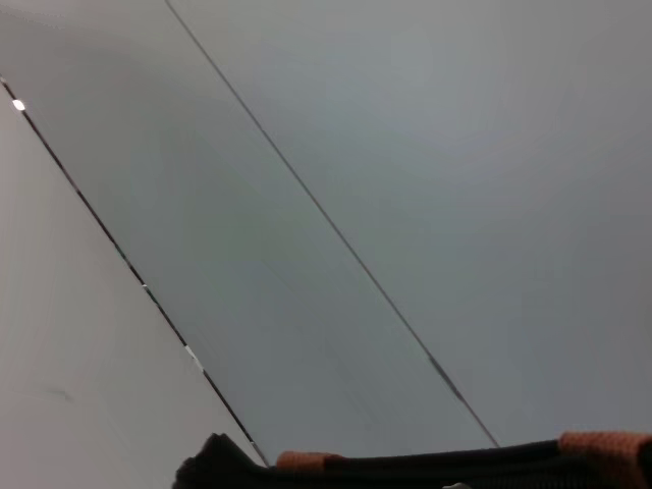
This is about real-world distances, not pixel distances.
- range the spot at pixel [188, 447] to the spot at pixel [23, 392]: 21.6 centimeters.
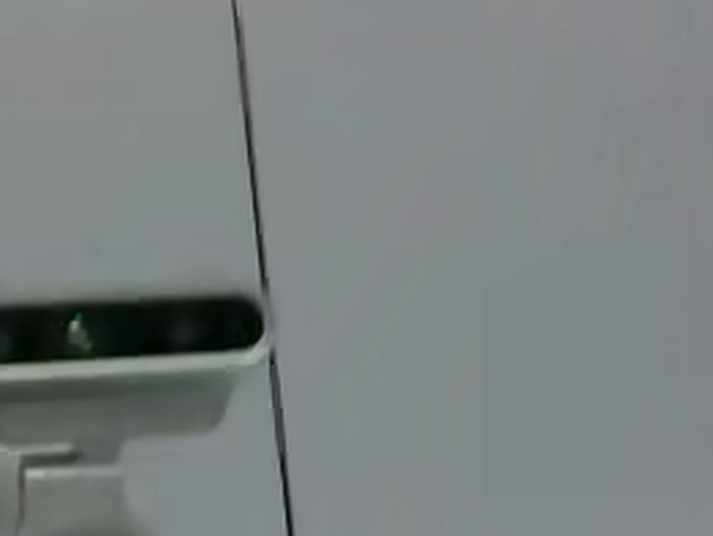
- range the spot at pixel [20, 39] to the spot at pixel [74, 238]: 10.6 centimeters.
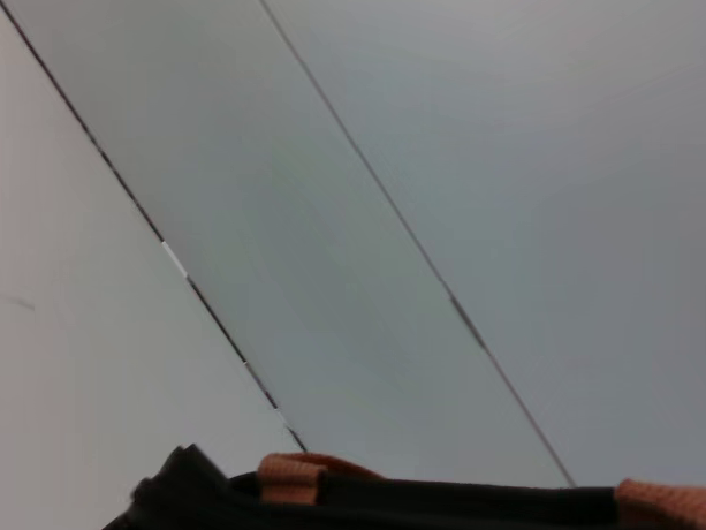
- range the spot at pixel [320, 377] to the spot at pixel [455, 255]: 29.1 centimeters.
